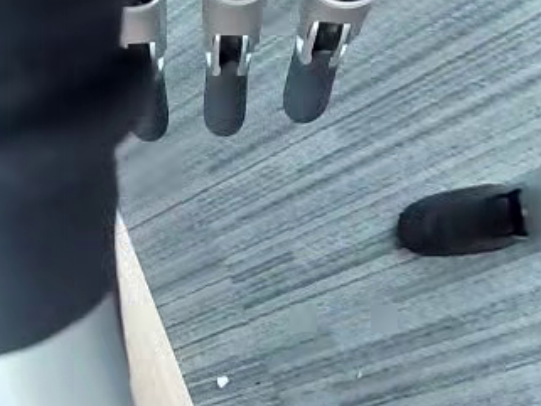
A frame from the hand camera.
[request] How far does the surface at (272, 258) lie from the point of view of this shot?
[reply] 642mm
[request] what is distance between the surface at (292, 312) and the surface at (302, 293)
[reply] 26mm
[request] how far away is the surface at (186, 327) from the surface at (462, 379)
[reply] 325mm
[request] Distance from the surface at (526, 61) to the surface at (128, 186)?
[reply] 474mm
